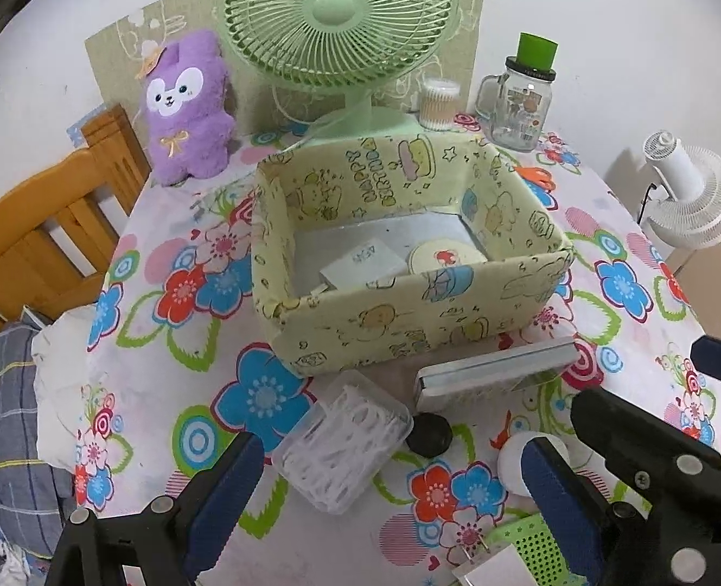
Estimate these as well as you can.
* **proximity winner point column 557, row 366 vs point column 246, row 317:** point column 557, row 366
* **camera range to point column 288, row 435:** 20cm
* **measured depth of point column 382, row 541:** 17cm
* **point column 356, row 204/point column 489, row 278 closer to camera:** point column 489, row 278
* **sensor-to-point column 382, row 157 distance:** 27cm
